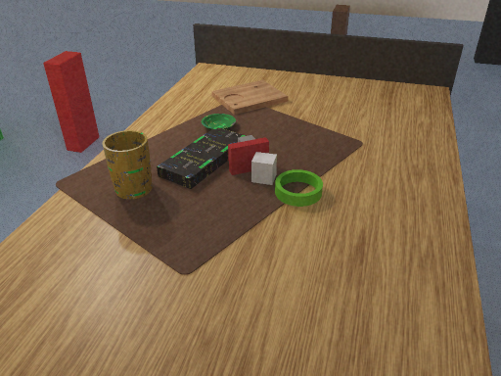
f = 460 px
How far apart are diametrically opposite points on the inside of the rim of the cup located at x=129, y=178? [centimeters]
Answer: 7.6
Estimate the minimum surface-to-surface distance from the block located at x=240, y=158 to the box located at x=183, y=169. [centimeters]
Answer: 2.5
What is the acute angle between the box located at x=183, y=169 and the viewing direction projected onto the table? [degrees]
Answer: 33
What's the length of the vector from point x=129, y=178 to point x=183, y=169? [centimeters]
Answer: 11.8
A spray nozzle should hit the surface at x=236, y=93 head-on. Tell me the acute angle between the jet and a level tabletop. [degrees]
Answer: 86
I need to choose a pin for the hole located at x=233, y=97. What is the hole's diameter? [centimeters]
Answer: 5.5
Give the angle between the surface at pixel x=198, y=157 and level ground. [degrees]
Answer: 0
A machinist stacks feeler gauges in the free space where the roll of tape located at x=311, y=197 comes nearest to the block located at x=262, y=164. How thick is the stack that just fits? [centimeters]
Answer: 1.1
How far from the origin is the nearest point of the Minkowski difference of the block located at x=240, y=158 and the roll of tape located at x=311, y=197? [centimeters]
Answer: 6.2
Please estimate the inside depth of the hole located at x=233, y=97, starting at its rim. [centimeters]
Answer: 0.4
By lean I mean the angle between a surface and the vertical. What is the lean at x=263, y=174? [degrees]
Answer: 0
